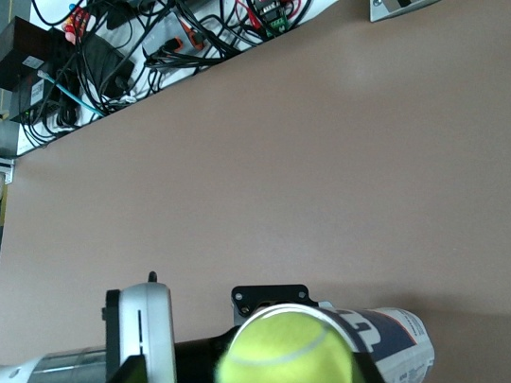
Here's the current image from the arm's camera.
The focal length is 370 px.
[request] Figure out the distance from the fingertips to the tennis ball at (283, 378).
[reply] 2.0 centimeters
